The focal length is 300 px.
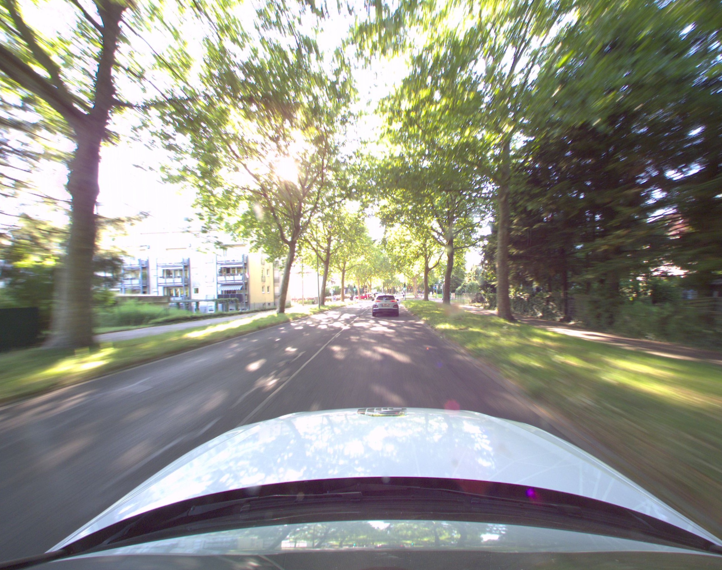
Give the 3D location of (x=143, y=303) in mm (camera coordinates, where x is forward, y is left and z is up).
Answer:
(25416, 17342, -1525)

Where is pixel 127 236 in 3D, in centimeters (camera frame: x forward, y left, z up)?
(1451, 1056, 215)

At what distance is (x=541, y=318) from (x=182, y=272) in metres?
50.0

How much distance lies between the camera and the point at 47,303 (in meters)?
13.8

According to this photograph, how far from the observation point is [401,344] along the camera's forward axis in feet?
29.4

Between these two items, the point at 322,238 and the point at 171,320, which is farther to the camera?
the point at 322,238

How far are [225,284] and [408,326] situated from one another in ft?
118

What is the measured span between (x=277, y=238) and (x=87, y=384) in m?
20.9

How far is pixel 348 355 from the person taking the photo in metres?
7.62

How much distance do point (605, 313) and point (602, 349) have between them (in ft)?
33.3

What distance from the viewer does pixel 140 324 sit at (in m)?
21.9

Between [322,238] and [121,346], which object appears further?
[322,238]

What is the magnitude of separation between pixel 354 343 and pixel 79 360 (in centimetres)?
639

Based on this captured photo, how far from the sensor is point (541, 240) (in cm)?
1695

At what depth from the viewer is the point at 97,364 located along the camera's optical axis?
665cm

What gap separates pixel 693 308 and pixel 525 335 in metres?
7.87

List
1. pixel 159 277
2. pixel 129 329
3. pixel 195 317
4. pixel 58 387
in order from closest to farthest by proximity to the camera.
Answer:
pixel 58 387, pixel 129 329, pixel 195 317, pixel 159 277

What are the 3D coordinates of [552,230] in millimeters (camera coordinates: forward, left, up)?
(14293, -9325, 2624)

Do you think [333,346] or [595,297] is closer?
[333,346]

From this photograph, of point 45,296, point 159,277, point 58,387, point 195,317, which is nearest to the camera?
point 58,387

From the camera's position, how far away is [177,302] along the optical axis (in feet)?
132

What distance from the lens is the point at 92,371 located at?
20.2ft

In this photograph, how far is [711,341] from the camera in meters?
9.21
